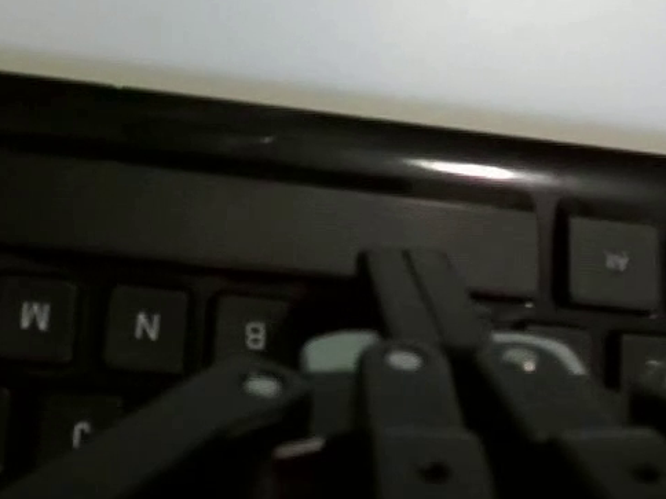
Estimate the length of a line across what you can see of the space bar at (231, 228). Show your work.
True size ≈ 1.7 cm
Opposite edges: (227, 269), (237, 177)
Apparent size = √((237 - 227)² + (269 - 177)²) = 93 px
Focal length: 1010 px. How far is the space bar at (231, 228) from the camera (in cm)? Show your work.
Distance from the camera = focal length · true size / apparent size = 1010 · 1.7 / 93 = 18.5 cm
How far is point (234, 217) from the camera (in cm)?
17.8
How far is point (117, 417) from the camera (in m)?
0.168
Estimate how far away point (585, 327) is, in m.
0.188
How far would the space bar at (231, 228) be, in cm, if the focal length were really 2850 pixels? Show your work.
Distance from the camera = focal length · true size / apparent size = 2850 · 1.7 / 93 = 52.1 cm
